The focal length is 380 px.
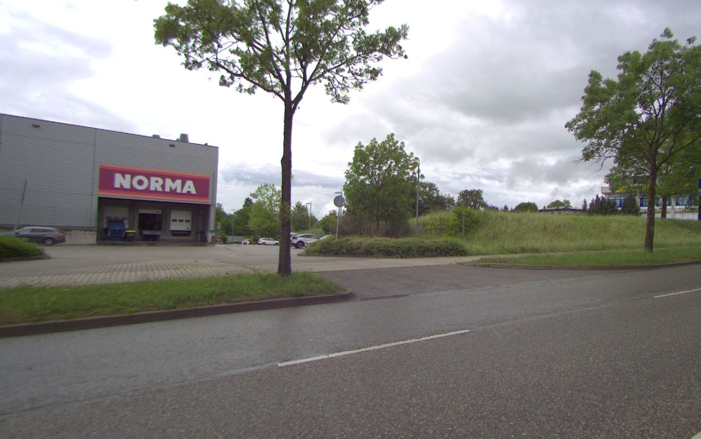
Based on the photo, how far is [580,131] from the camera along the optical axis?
2008cm

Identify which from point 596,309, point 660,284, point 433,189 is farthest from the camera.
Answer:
point 433,189

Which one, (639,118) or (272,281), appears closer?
(272,281)

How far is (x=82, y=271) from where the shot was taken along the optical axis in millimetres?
10300

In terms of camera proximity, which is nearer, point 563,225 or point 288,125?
point 288,125

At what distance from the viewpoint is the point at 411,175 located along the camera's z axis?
76.2 feet

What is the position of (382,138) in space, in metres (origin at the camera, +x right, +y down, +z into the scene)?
(1.98, -4.78, 23.34)

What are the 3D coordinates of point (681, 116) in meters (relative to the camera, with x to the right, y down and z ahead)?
(14.38, -4.30, 16.22)

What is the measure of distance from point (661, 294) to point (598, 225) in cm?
2606

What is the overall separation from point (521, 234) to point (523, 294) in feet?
57.4

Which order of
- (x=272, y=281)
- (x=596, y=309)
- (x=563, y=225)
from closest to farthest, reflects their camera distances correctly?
(x=596, y=309) < (x=272, y=281) < (x=563, y=225)

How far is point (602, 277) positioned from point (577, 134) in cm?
1177

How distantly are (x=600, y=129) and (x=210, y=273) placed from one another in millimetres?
20986

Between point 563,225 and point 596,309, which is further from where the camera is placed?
point 563,225

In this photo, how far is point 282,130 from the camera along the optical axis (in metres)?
9.26

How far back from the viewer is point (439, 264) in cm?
1282

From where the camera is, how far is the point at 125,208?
168 feet

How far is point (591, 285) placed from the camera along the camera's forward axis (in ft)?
31.5

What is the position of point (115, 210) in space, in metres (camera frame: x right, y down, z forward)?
(-30.52, -1.08, 50.51)

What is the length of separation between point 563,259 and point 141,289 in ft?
45.9

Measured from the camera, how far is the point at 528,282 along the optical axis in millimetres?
10384

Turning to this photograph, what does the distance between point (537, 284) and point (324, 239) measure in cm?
1137

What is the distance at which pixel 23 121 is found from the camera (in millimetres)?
41247
